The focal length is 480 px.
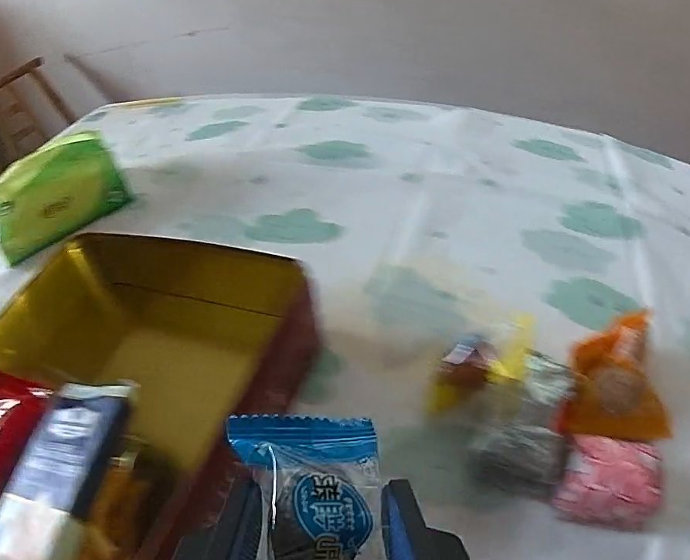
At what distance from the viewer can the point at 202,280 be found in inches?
10.57

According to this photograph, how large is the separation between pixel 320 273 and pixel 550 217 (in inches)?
6.97

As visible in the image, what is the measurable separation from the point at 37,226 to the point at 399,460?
0.35 m

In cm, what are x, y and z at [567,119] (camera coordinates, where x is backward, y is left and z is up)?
(-100.7, -52.7, 40.3)

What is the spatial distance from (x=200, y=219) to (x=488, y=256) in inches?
8.48

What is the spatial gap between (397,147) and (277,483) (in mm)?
365

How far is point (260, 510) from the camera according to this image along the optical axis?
100 millimetres

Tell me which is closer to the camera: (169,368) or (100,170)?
(169,368)

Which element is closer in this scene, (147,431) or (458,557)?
(458,557)

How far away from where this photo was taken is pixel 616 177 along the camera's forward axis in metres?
0.38

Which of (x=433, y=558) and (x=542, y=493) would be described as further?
(x=542, y=493)

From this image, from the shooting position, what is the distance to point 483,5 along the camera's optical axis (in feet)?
3.01

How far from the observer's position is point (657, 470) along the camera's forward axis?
16.0cm

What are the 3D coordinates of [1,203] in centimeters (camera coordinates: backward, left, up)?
(-34.1, 30.2, 8.3)

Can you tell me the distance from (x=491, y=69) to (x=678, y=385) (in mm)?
980

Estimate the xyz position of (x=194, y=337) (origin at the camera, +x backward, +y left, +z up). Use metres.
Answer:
(-0.264, 0.087, -0.032)

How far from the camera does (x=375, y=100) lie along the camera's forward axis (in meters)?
0.52

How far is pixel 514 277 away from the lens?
284 mm

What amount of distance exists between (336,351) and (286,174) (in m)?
0.20

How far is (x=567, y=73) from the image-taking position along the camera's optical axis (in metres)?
0.94

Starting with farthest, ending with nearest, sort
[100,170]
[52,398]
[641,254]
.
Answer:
[100,170] > [641,254] > [52,398]

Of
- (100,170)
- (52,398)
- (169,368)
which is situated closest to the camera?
(52,398)

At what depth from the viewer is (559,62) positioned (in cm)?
93.0
